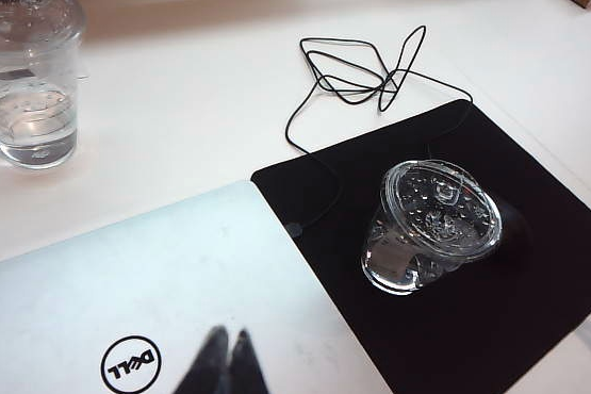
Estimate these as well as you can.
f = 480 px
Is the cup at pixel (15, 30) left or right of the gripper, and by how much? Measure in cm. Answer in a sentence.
Lining my fingers up with the cup at pixel (15, 30) takes a sideways move of 18.6 cm to the left.

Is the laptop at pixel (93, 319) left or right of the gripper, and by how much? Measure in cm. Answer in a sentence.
Lining my fingers up with the laptop at pixel (93, 319) takes a sideways move of 12.7 cm to the left.

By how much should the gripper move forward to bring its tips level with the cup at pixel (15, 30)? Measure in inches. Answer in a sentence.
In the gripper's forward direction, the gap from the tips to the cup at pixel (15, 30) measures 11.3 in.

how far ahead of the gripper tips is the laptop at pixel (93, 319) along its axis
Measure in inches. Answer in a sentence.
In the gripper's forward direction, the gap from the tips to the laptop at pixel (93, 319) measures 7.3 in.

